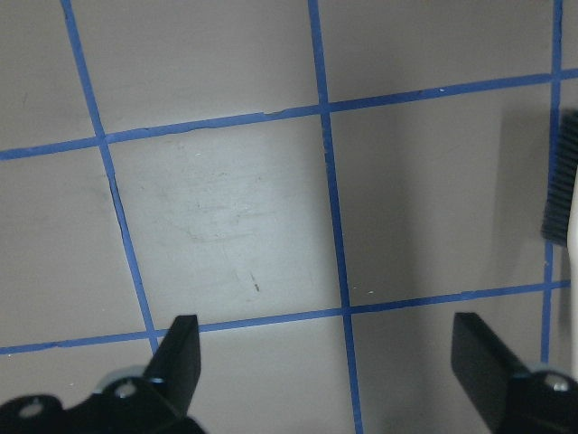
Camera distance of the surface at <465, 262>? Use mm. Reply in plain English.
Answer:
The surface at <465, 262> has a depth from the camera of 491 millimetres.
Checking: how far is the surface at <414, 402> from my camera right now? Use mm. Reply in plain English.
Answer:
The surface at <414, 402> has a depth from the camera of 545 millimetres.
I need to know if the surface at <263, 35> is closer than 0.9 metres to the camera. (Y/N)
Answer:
Y.
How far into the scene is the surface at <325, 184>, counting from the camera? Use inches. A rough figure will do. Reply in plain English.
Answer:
The depth of the surface at <325, 184> is 18 inches.
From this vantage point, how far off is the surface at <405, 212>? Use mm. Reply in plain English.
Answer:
The depth of the surface at <405, 212> is 474 millimetres.
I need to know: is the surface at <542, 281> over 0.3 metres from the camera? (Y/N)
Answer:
Y.
